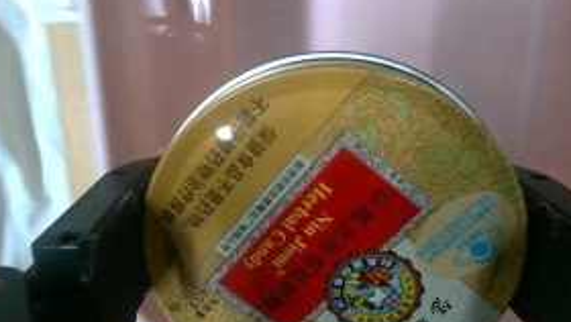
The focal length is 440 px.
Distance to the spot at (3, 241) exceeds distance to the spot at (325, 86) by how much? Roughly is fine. 189 mm
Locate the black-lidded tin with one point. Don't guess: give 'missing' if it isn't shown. missing
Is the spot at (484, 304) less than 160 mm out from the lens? yes
